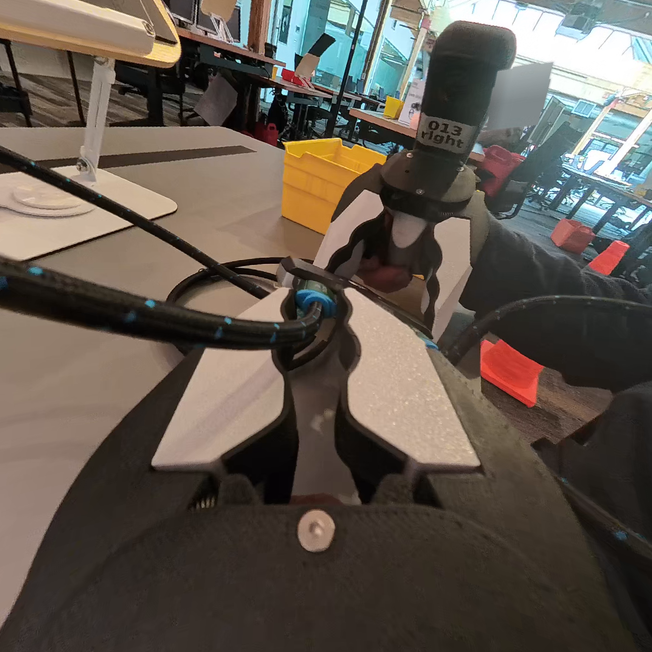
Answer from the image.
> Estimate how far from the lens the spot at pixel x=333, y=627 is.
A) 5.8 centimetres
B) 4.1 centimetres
B
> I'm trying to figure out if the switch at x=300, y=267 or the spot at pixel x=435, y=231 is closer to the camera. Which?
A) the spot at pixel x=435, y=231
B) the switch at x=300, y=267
B
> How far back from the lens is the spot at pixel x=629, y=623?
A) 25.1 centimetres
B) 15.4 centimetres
B
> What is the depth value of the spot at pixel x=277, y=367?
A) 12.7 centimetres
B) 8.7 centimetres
B
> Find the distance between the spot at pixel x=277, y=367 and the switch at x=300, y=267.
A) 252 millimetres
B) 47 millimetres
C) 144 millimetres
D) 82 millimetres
D
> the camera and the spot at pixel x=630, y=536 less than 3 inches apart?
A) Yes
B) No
B
